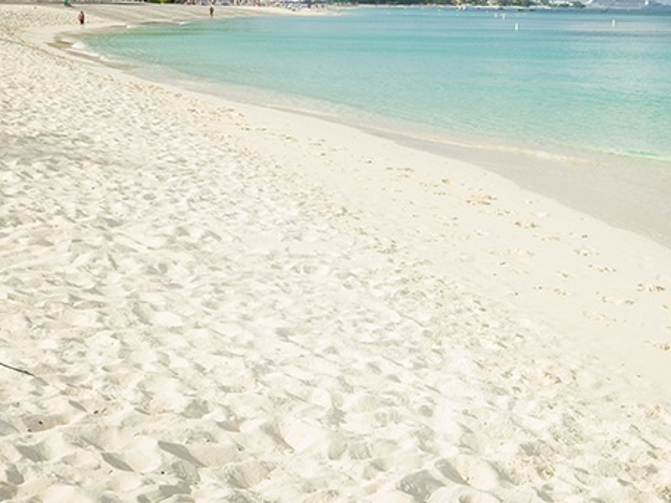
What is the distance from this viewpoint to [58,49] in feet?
120

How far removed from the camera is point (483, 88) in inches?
1233

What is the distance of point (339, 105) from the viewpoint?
24.8m

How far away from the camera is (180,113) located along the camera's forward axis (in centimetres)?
1776

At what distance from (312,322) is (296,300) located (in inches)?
18.9

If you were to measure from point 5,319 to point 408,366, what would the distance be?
8.76 ft

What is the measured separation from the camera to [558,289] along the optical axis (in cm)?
807

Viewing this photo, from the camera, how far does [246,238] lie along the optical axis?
337 inches

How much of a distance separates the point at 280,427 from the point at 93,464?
103cm

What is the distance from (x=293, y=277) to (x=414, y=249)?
1.93 metres

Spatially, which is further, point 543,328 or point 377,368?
point 543,328

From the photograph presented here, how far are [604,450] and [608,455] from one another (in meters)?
0.05

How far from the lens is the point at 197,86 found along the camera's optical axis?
27.0 metres

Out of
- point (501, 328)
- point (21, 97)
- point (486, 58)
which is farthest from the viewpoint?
point (486, 58)

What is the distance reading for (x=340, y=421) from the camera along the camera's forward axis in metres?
5.03

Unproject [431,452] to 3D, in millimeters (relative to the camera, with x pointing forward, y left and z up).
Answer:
(4774, -543, -1082)

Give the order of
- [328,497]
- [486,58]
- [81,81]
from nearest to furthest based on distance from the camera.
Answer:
[328,497], [81,81], [486,58]

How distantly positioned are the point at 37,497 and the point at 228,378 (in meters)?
1.61

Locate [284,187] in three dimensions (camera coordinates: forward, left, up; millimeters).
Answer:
(11310, 647, 868)

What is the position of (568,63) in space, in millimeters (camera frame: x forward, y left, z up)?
(47322, -13650, 10920)

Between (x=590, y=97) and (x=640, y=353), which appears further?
(x=590, y=97)

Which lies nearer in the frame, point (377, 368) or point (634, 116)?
point (377, 368)

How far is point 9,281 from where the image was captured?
6624 millimetres
